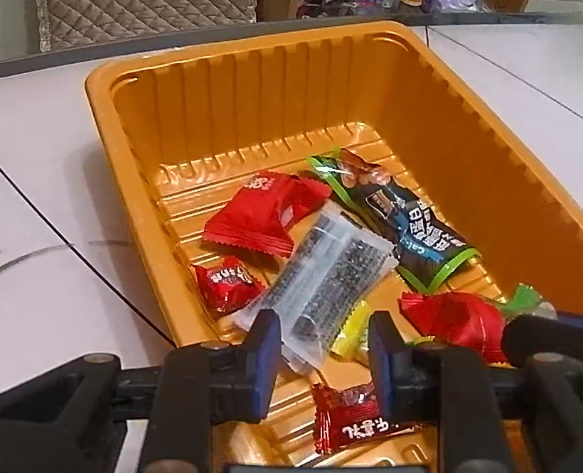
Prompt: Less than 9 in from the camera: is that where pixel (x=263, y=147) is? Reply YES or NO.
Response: NO.

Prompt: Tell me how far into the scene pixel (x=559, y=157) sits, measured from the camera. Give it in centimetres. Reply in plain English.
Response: Relative to the camera, pixel (x=559, y=157) sits at a depth of 38.9 cm.

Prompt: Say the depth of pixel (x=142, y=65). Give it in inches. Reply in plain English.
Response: The distance between the lens and pixel (x=142, y=65) is 10.7 in.

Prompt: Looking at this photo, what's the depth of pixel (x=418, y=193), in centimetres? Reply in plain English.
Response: The distance from the camera to pixel (x=418, y=193) is 33.8 cm.

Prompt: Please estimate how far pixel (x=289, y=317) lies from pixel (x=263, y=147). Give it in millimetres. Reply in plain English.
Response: Straight-line distance, pixel (x=289, y=317) to pixel (x=263, y=147): 134 mm.

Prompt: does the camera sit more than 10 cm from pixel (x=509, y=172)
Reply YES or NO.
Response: YES.

